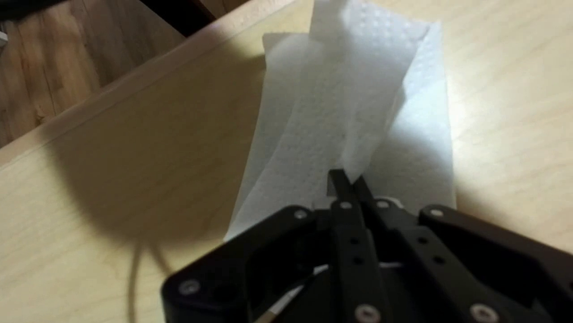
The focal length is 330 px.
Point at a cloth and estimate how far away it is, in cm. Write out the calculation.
Location: (313, 126)
Edge pixels: (257, 121), (447, 103)
Apparent size = √((447 − 257)² + (121 − 103)²) = 191 px
Actual size ≈ 10.2 cm
Depth = focal length × actual size ÷ apparent size = 330 × 10.2 ÷ 191 = 17.6 cm
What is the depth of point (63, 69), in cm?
132.4
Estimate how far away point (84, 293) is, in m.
0.22
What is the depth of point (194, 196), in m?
0.20
